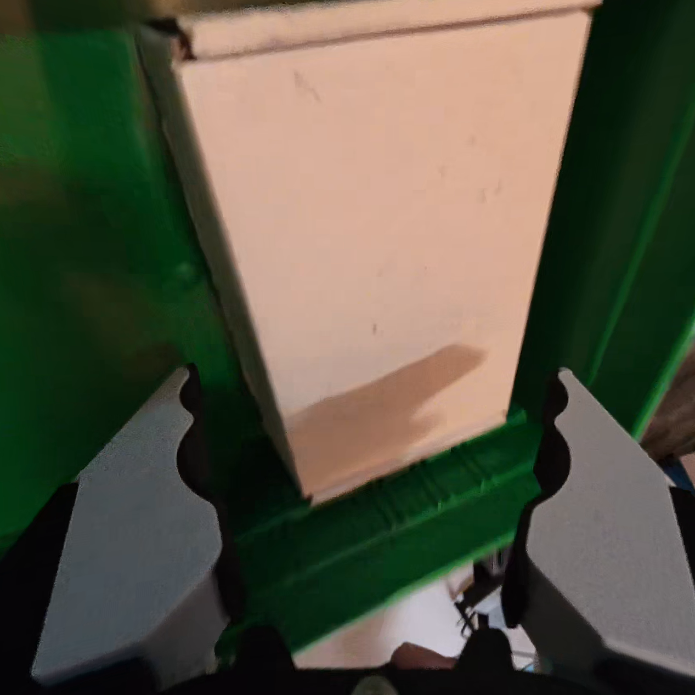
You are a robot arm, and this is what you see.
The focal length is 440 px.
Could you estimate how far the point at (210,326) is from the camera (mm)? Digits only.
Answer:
183
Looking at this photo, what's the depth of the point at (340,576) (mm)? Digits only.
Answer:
169
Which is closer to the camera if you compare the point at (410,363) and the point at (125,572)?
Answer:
point at (125,572)
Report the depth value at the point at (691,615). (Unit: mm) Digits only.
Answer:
55
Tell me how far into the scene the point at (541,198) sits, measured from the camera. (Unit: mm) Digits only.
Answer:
144
